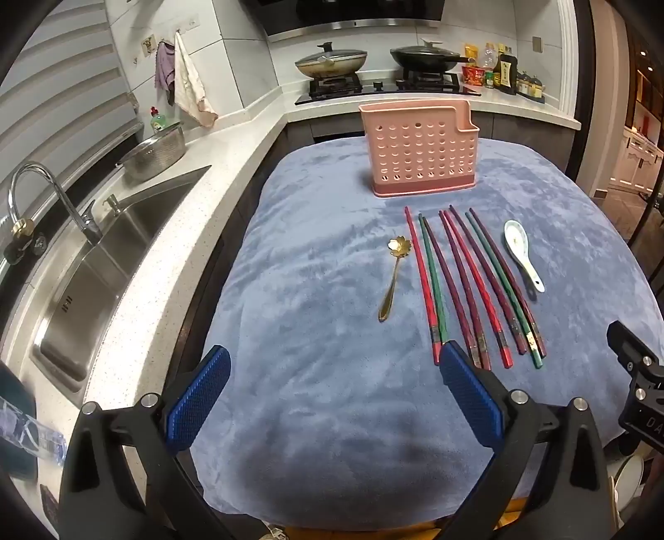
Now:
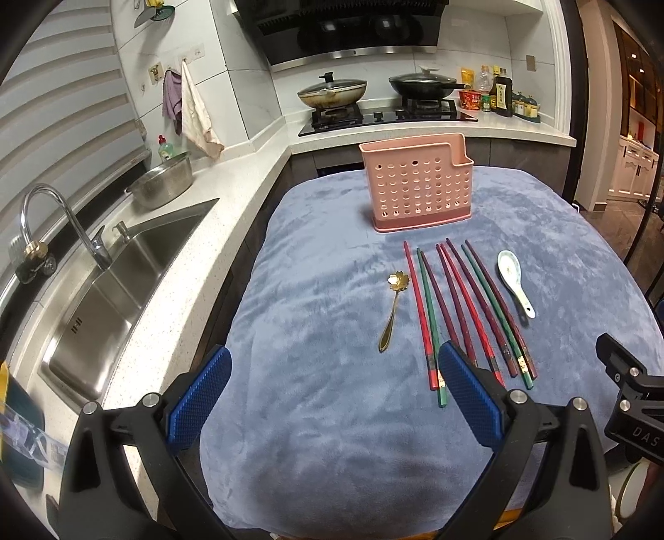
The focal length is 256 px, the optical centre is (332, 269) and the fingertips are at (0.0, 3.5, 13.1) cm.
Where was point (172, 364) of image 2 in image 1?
[156, 337]
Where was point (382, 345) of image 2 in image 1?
[382, 314]
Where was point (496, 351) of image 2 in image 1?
[504, 325]
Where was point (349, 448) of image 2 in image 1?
[345, 428]
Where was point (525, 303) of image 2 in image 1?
[534, 276]
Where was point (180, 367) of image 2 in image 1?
[166, 341]
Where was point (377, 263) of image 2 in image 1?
[376, 228]
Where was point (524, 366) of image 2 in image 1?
[533, 343]
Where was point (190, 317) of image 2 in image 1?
[177, 286]
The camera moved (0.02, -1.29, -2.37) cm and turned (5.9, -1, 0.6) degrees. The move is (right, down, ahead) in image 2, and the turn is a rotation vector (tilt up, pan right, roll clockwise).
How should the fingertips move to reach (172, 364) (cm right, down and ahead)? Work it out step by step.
Match in image 1: (156, 337)
Lens distortion: too large to triangulate
Depth ~ 25.3 cm
Right of the camera ~ -19.7 cm
Down from the camera ~ 11.7 cm
Offset = (right, down, depth) - fingertips = (-19.7, 11.7, 25.3) - (0.0, 3.5, 13.1) = (-19.7, 8.2, 12.2) cm
If I closed now, would that point be between the fingertips? no
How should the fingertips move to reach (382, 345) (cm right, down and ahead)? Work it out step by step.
Match in image 1: (382, 314)
Lens distortion: small
With the camera's turn undone = (382, 314) rotated by (-5.9, 1, -0.6) degrees = (389, 341)
Parallax in x = 389 - 382 = 7 px, too small to triangulate
Depth ~ 27.3 cm
Right of the camera ~ 5.6 cm
Down from the camera ~ 8.5 cm
Offset = (right, down, depth) - fingertips = (5.6, 8.5, 27.3) - (0.0, 3.5, 13.1) = (5.6, 5.0, 14.2) cm
If I closed now, would that point be between the fingertips? no
